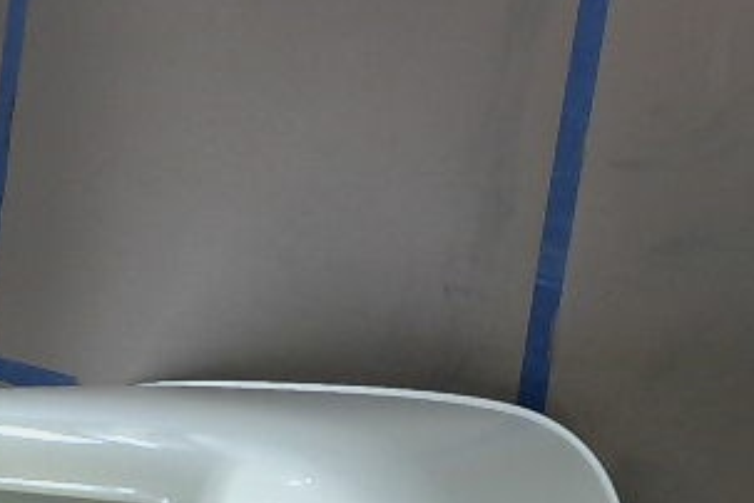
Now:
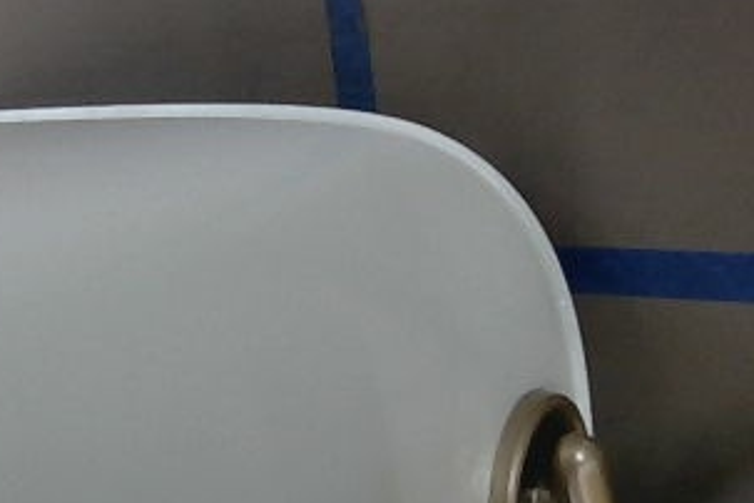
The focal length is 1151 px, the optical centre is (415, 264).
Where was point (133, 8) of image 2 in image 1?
[377, 296]
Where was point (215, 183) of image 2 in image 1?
[532, 464]
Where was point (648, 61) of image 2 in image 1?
[735, 428]
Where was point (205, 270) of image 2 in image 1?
out of view
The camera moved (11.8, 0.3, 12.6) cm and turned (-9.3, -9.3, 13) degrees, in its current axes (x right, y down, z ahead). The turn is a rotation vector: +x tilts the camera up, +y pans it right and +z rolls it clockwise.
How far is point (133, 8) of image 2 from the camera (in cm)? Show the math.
Same point in image 1: (377, 296)
Lens distortion: small
With the camera's turn undone = (377, 296) rotated by (9.3, 9.3, -13) degrees = (551, 95)
Shift in x = 551 − 133 = 418 px
Pixels from centre = 551 − 415 = 136 px
Depth = (focal length × move right − pixels from centre × move ahead) / shift = (1151 × 11.8 − 136 × 12.6) / 418 = (13581.8 − 1713.6) / 418 = 11868.2 / 418 = 28.4 cm
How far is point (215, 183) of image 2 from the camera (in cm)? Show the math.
Same point in image 1: (532, 464)
Lens distortion: small
With the camera's turn undone = (532, 464) rotated by (9.3, 9.3, -13) degrees = (744, 226)
Shift in x = 744 − 215 = 529 px
Pixels from centre = 744 − 415 = 329 px
Depth = (focal length × move right − pixels from centre × move ahead) / shift = (1151 × 11.8 − 329 × 12.6) / 529 = (13581.8 − 4145.4) / 529 = 9436.4 / 529 = 17.8 cm
